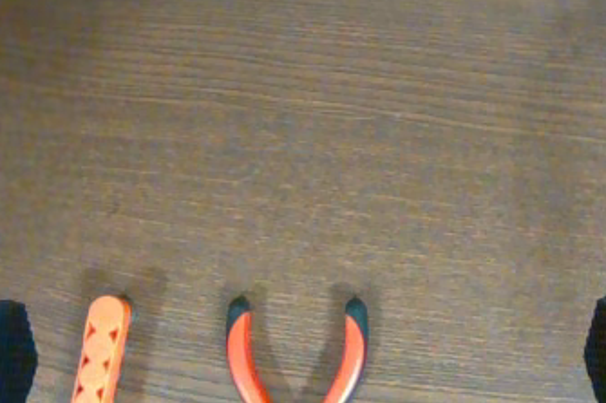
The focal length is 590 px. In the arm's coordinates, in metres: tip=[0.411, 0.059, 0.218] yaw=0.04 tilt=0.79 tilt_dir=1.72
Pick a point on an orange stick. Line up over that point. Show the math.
Orange stick: at (109, 311)
Where the gripper would land: (360, 326)
Error right in the image: about -0.129 m
Error up in the image: about 0.005 m
Image right, in the arm's axes = (cos(yaw), sin(yaw)) = (cos(0.04), sin(0.04)) = (0.999, 0.040)
Image up, in the arm's axes = (-sin(yaw), cos(yaw)) = (-0.040, 0.999)
Move = error right * image right + error up * image up = -0.129 * (0.999, 0.040) + 0.005 * (-0.040, 0.999) = (-0.129, 0.000) m
New position = tip + move = (0.411, 0.059) + (-0.129, 0.000) = (0.282, 0.059) m
Distance to move = sqrt((-0.129)^2 + 0.000^2) = 0.129 m
Already lined up (within 0.02 m)? 0.129 >= 0.02, so no
